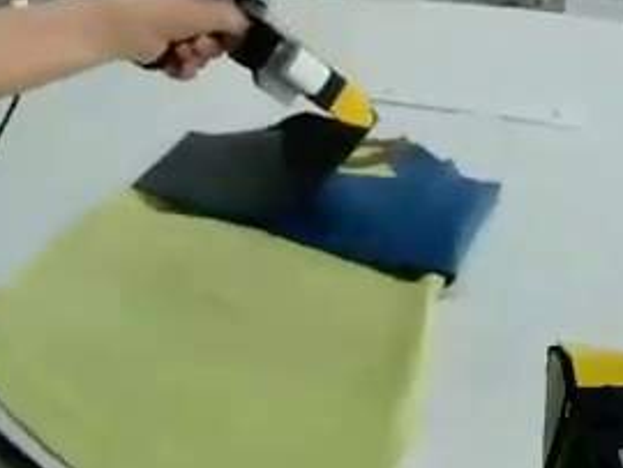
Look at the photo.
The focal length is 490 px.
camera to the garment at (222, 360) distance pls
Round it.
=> approx. 33 cm
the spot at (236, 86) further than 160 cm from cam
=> no
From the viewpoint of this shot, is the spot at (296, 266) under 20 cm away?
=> no
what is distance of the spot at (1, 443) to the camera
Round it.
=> approx. 27 cm
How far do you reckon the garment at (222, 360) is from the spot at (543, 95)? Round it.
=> approx. 56 cm
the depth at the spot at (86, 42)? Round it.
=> approx. 26 cm
